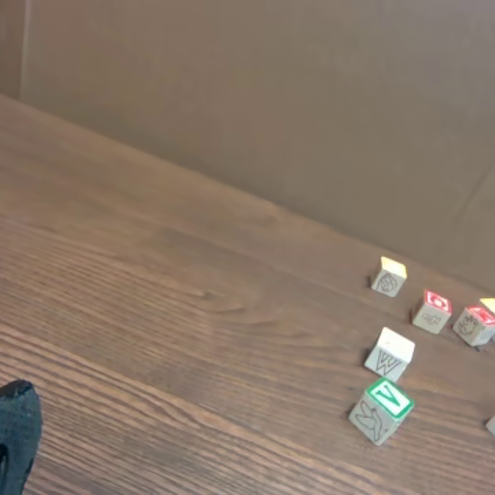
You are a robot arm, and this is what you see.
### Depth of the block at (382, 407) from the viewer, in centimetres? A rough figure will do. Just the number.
31

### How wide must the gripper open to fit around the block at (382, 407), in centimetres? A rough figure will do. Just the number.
4

